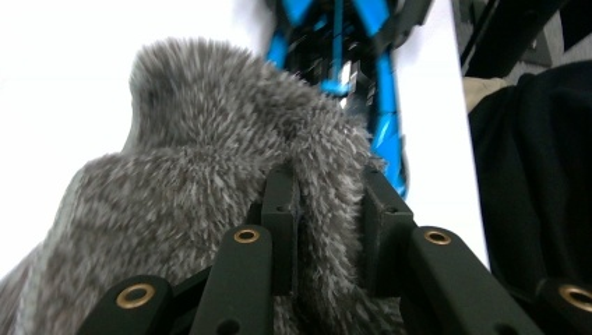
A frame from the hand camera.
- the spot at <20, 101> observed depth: 14.7 cm.
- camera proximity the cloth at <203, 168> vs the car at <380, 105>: The cloth.
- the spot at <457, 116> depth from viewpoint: 16.9 cm.
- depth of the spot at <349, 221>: 8.2 cm.
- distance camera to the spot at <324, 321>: 7.7 cm.
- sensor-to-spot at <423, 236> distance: 6.9 cm.
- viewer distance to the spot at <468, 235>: 14.0 cm.
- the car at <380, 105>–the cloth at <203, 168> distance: 8.4 cm.
